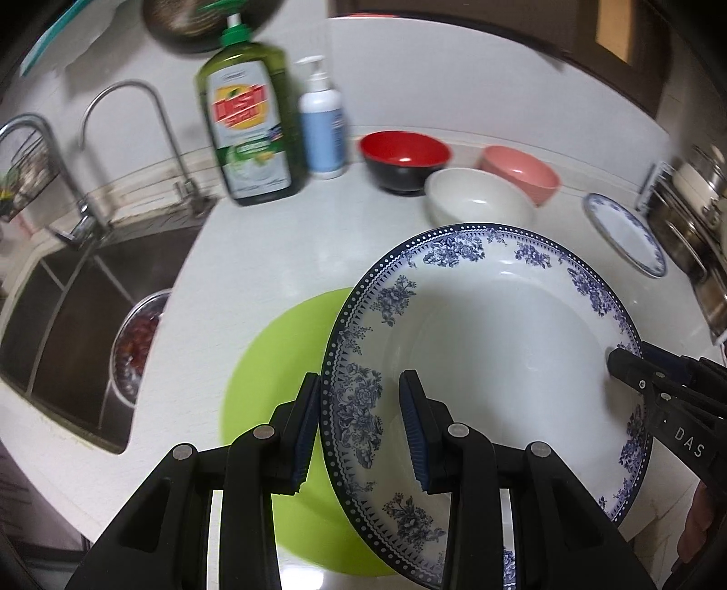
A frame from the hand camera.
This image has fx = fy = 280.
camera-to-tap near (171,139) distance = 0.251 meters
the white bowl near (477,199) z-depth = 0.293 meters
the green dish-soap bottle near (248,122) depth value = 0.234 meters
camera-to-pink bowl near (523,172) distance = 0.343 meters
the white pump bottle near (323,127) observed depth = 0.288 meters
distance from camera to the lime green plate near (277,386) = 0.182 meters
